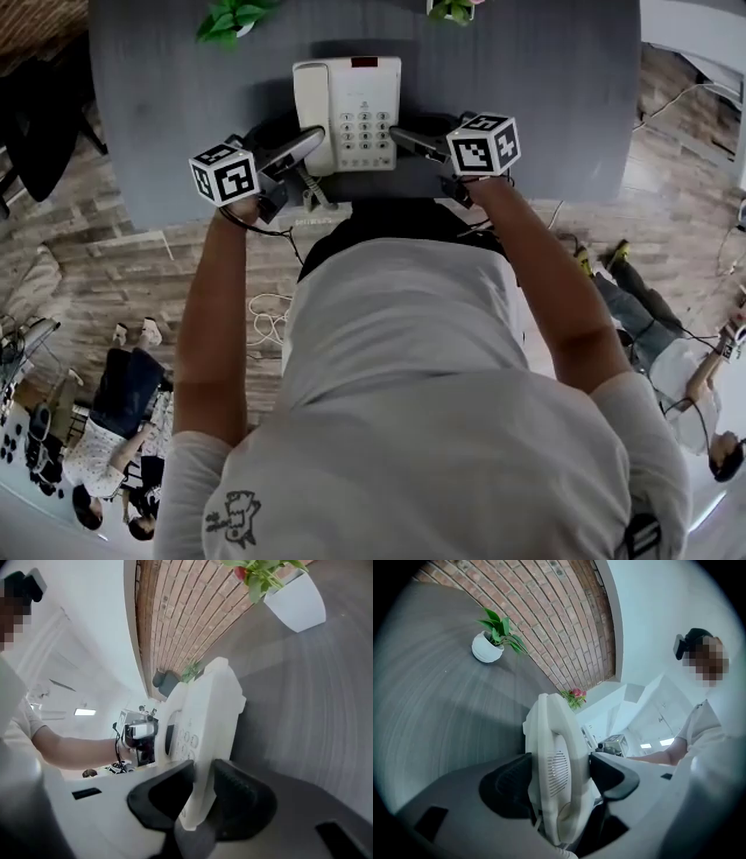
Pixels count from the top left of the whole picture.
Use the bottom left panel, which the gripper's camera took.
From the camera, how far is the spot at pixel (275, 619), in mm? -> About 144 mm
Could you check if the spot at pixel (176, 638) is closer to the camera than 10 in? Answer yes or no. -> No
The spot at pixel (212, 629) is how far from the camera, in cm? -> About 59.1 cm
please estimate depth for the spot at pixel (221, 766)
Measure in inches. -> About 3.5 in
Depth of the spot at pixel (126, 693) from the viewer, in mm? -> About 4321 mm
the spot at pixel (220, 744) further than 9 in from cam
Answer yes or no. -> No
